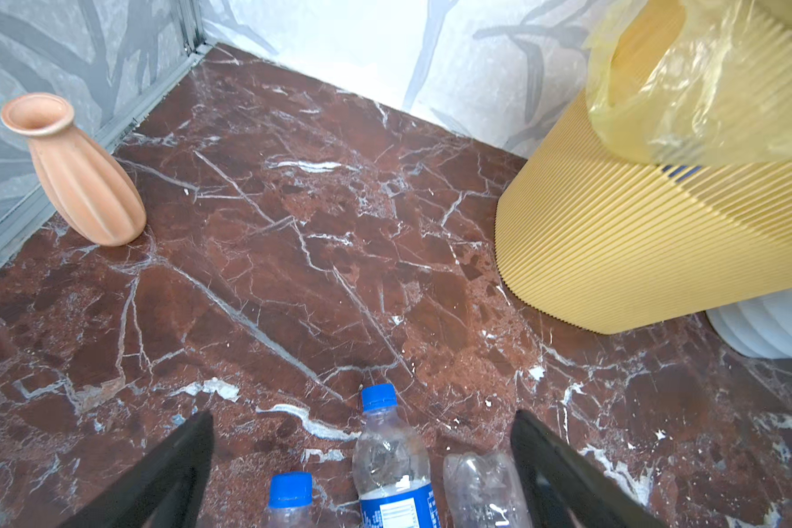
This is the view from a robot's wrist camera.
Tell me whether the blue-capped bottle near [391, 456] is above or below the gripper axis in the wrist view, and how far. Round it. Tell me briefly. Answer: It's 14 centimetres down.
Left of the end effector or right of it, where's the vase near [90, 189]? Tell me briefly. Answer: Left for the vase near [90, 189].
The blue-capped bottle near [391, 456], relative to the gripper: left side or right side? Tell me briefly. Answer: From what I can see, right.
